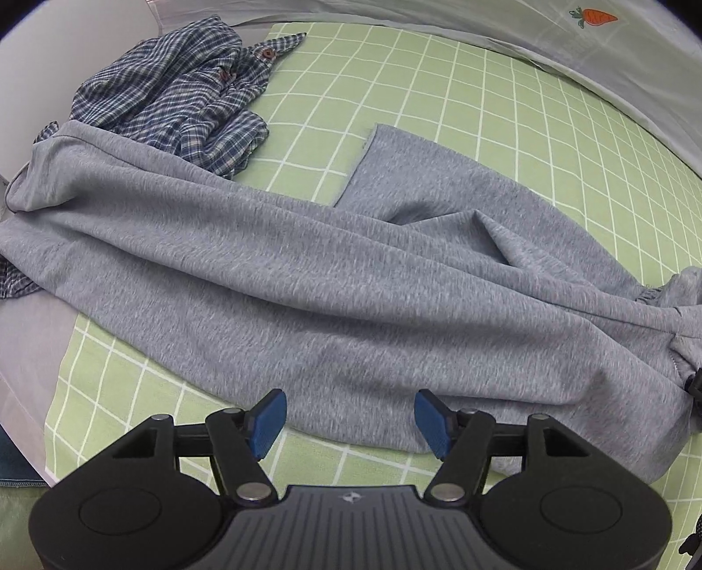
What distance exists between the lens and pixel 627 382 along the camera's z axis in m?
0.16

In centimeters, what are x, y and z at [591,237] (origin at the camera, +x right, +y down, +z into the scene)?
(19.9, -6.8, 21.2)

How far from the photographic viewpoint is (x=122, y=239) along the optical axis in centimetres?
19.9

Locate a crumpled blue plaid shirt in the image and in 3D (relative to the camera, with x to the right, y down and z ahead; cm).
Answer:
[184,87], at (-16.7, -23.4, 23.9)

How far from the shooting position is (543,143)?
25.8 centimetres

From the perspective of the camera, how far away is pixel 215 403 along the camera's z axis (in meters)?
0.20

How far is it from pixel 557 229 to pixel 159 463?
28.3cm

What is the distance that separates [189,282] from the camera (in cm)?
20.8

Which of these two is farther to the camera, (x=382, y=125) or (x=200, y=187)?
(x=382, y=125)

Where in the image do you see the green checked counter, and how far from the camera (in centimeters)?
[504,105], 27.3 centimeters

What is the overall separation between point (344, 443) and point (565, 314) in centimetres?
15.8

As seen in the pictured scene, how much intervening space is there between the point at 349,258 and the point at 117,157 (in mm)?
226

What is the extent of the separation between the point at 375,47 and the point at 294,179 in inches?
9.69

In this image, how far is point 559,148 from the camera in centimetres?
25.7

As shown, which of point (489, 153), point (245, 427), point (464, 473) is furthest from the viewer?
point (489, 153)

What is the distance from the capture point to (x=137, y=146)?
203 mm

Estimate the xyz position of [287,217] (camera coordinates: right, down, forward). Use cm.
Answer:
(-3.7, -6.1, 18.8)

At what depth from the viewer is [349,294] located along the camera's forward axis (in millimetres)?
177
